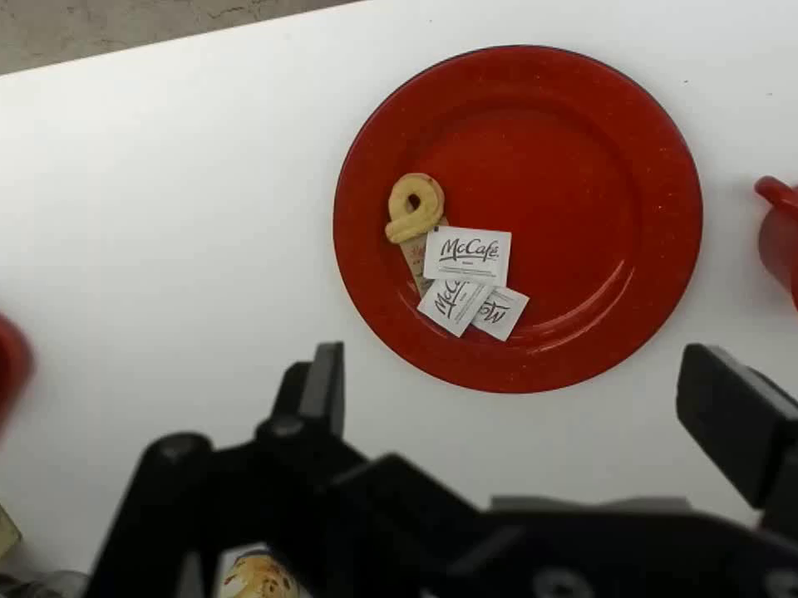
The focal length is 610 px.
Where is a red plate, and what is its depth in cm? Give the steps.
Position in the image: (549, 148)
Endpoints: (333, 219), (701, 219)
Size in pixels = 701 - 333 = 368 px
Real size: about 26.2 cm
Depth = focal length * real size / size in pixels = 610 * 26.2 / 368 = 43.4 cm
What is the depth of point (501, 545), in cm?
7.9
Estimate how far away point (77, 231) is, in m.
0.54
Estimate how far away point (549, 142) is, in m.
0.43
